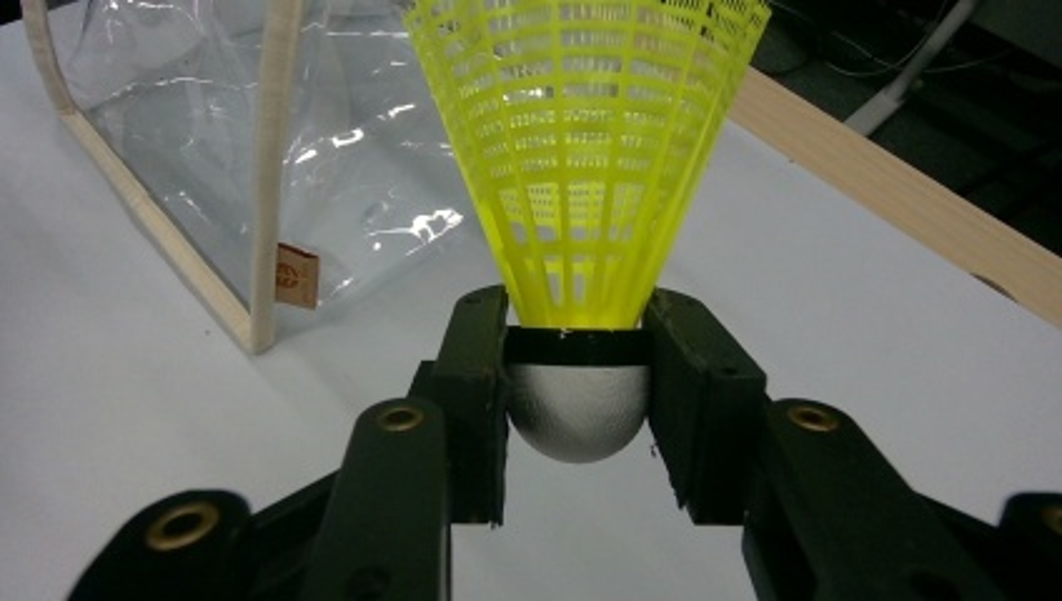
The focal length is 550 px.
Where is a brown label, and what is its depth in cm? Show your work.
Location: (296, 261)
Edges: (275, 275), (315, 278)
Span in the image = sqrt((315 - 275)^2 + (278 - 275)^2) = 40 px
Actual span ≈ 1.7 cm
Distance from the camera = focal length * actual span / span in the image = 550 * 1.7 / 40 = 23.4 cm
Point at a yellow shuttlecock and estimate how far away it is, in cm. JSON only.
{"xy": [584, 86], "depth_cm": 8.0}
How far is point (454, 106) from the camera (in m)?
0.09
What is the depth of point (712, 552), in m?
0.23
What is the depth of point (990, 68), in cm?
149.9
